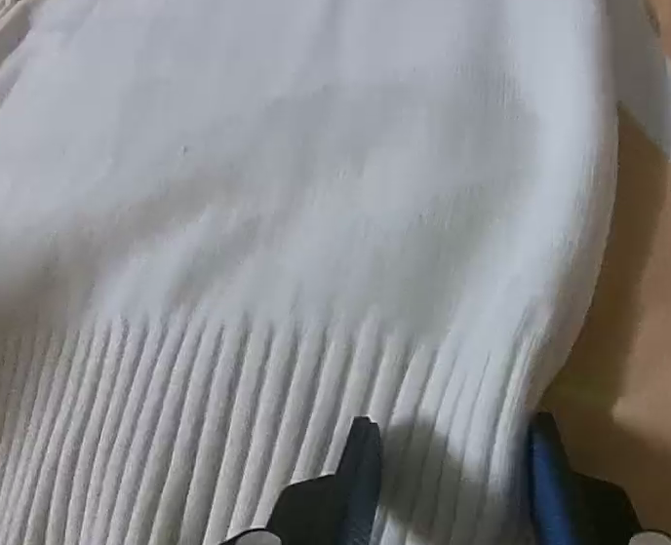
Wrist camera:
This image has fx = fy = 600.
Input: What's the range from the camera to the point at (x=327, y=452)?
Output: Its depth is about 12.7cm.
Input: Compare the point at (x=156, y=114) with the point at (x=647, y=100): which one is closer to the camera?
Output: The point at (x=647, y=100), it seems.
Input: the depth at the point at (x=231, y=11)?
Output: 23.0cm or so.
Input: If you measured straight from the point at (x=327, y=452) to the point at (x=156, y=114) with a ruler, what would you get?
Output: Best guess: 14.1cm.
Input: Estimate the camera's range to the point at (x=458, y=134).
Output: It's roughly 15.2cm from the lens.
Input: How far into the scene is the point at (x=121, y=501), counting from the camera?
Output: It's roughly 14.0cm from the lens.
